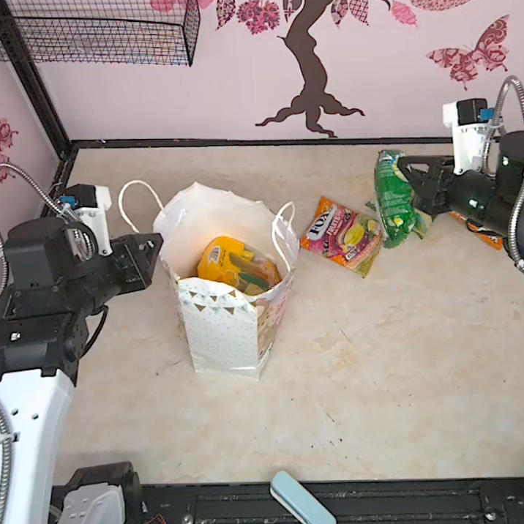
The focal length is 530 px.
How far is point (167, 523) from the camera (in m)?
0.743
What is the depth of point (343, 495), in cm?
78.3
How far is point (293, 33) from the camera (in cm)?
107.0
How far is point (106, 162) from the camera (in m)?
1.212
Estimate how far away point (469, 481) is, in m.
0.787
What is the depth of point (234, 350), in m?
0.795
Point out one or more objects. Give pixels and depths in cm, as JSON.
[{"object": "black wire basket", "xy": [140, 4], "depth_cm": 96.8}]
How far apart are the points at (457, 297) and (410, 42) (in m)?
0.519
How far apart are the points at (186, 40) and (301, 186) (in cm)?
42.4
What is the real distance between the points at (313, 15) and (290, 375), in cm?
67.6
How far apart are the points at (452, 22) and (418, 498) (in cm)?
85.1
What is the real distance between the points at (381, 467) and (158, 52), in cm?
75.1
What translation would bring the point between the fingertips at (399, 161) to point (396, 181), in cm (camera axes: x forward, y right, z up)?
-0.1, -0.5, -2.9
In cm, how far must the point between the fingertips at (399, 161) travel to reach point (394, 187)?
3.8
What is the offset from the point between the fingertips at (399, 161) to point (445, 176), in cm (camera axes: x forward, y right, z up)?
-9.8, 3.6, -2.4
